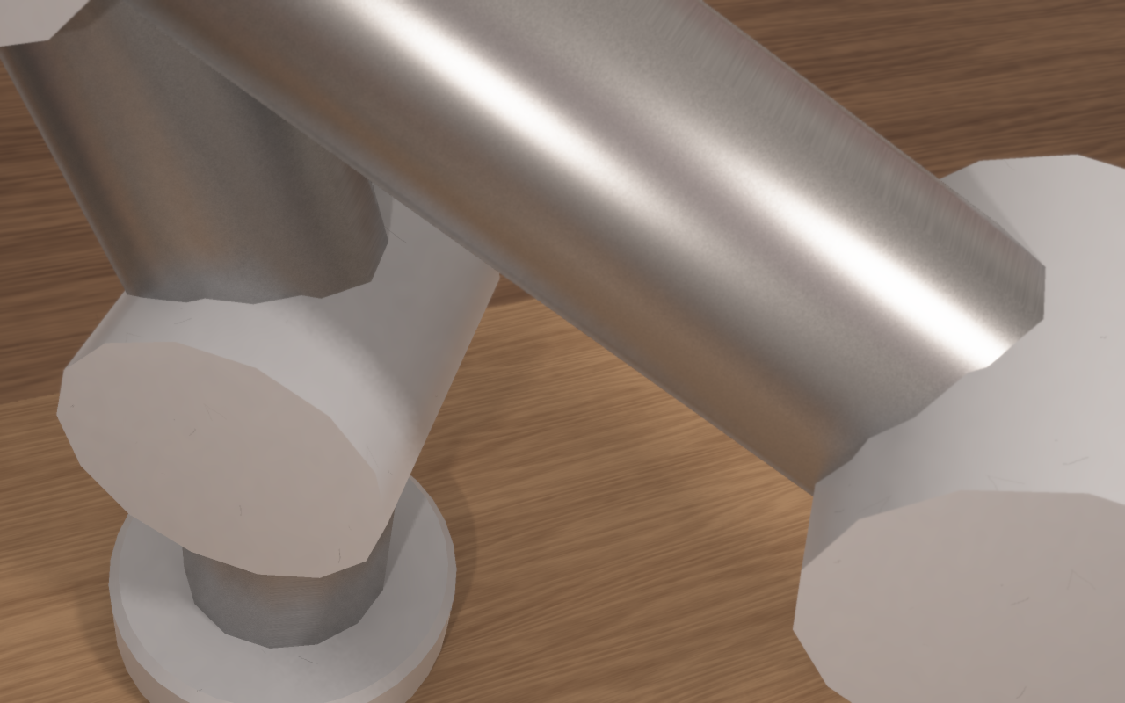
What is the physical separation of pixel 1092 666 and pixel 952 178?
5.14 inches

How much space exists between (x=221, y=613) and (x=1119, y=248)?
0.346m

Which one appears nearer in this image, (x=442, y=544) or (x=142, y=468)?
(x=142, y=468)

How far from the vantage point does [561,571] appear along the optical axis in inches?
23.08

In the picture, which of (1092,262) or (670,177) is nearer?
(670,177)

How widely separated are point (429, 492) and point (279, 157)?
0.937ft

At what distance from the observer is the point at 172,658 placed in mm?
486

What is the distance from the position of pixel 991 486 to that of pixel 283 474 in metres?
0.211

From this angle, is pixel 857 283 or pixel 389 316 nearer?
pixel 857 283

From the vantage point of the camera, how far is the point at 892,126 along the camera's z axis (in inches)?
87.83

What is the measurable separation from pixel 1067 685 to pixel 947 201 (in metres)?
0.116

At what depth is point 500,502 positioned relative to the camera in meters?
0.606

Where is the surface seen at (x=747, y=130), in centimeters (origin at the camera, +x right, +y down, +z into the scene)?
(4.1, -4.9, 27.8)

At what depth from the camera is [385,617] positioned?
51.5cm

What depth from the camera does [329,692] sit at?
48.9 centimetres

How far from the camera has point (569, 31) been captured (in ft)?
0.890

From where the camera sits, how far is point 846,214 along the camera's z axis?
11.02 inches

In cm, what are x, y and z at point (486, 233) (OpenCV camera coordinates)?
(-1.8, -2.7, 29.3)

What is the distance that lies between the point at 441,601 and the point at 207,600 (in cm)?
9.4

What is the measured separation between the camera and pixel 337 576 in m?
0.471

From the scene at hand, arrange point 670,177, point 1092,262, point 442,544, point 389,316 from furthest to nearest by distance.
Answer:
point 442,544, point 389,316, point 1092,262, point 670,177

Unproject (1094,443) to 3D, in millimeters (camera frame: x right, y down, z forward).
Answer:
(109, 19, 259)

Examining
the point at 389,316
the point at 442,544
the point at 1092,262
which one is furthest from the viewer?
the point at 442,544
